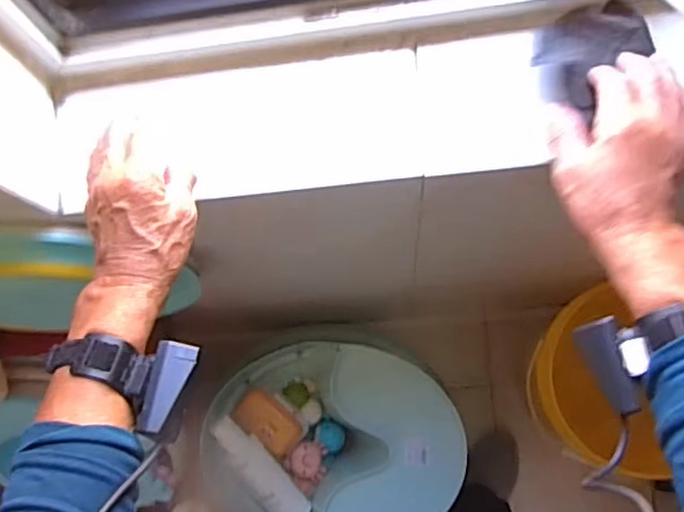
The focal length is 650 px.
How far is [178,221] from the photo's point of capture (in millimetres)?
493

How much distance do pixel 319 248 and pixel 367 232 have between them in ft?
0.353

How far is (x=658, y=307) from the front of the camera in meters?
0.448

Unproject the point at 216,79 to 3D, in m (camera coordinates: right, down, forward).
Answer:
(-0.111, -0.150, 0.588)

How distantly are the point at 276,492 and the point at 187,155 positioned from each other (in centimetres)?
73.7

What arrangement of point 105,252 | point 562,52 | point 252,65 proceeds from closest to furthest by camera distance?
point 105,252 < point 562,52 < point 252,65

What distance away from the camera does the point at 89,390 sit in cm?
42.6

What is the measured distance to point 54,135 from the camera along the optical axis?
0.596 m

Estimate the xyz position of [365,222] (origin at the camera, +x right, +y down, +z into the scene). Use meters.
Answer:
(0.047, -0.067, 1.422)

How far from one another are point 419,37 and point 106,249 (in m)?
0.309

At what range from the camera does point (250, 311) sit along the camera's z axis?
1407 millimetres

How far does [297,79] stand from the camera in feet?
1.907

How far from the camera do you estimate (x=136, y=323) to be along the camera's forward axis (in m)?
0.465

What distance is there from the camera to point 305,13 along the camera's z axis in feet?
1.861

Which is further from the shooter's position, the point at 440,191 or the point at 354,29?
the point at 440,191

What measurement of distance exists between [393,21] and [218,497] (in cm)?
84.3

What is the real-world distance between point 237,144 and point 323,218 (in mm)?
857

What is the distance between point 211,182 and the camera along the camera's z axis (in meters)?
0.527

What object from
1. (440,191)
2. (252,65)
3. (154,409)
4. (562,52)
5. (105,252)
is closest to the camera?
(154,409)

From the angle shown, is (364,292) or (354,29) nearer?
(354,29)

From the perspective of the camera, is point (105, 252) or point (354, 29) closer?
point (105, 252)

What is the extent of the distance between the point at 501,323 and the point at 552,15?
925 mm

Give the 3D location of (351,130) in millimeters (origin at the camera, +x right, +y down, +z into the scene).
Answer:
(6, -102, 568)
